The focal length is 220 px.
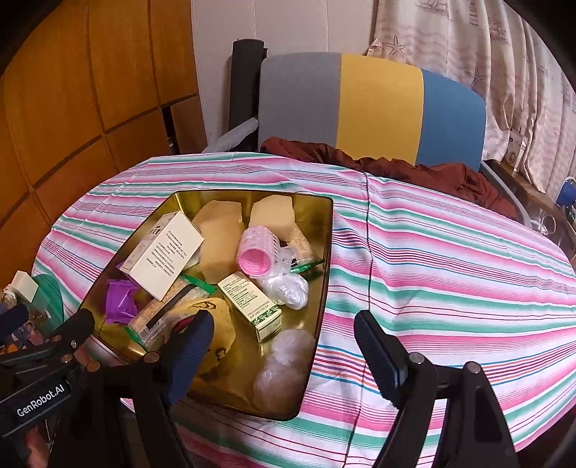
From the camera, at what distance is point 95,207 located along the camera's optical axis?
45.8 cm

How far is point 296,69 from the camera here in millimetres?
751

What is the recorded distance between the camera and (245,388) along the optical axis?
18.1cm

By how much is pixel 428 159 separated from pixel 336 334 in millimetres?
982

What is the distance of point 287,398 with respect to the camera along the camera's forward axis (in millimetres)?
137

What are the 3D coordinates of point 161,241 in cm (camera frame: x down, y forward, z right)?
(-1.1, 21.8, -13.4)

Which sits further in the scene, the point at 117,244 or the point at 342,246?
the point at 117,244

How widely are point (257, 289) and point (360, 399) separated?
151 millimetres

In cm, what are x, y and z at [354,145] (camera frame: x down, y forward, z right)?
(-47.2, 86.9, 32.3)

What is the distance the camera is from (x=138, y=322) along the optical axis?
0.201m

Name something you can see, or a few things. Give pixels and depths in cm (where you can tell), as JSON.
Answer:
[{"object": "striped tablecloth", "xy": [450, 259], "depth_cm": 28.0}, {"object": "gold tin", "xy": [326, 230]}, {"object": "pink hair roller", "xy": [257, 257], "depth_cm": 21.8}, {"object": "green-and-white carton", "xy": [252, 306], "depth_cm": 20.5}]

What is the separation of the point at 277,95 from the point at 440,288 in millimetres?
1000

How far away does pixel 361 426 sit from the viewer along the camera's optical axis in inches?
5.69

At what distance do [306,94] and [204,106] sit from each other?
2.531ft

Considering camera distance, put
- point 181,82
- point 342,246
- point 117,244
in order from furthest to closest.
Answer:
1. point 181,82
2. point 117,244
3. point 342,246

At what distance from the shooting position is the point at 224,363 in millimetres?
200

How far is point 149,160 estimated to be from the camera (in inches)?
25.02

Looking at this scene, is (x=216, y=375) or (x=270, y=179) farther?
(x=270, y=179)
